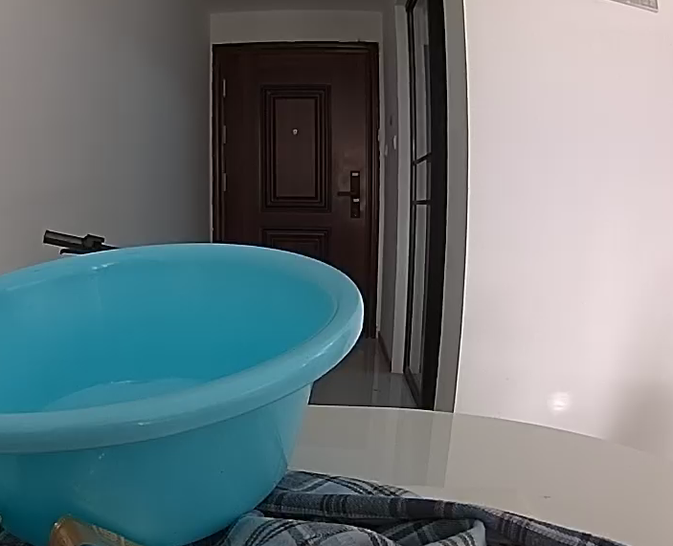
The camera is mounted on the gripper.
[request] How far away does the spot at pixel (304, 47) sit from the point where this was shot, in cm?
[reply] The depth is 422.6 centimetres.
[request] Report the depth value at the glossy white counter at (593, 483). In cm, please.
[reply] About 42.3 centimetres from the camera.
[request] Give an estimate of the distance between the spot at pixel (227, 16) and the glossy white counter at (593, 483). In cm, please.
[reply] roughly 444.6 centimetres
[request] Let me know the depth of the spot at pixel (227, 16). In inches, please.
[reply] Close to 164.7 inches.
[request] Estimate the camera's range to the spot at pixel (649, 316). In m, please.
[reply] It's about 1.634 metres away.
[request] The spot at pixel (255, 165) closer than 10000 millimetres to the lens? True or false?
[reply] true
